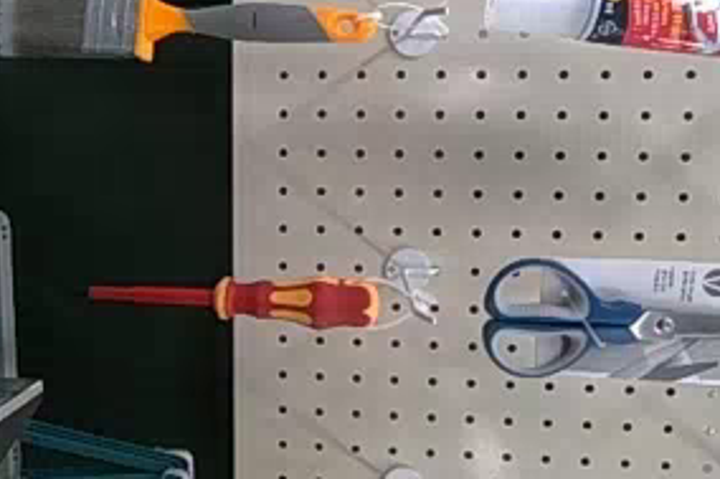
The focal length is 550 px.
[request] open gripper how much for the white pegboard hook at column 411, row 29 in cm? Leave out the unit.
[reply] 4.4
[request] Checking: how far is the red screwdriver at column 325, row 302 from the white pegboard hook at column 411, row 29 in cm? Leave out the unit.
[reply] 20.2
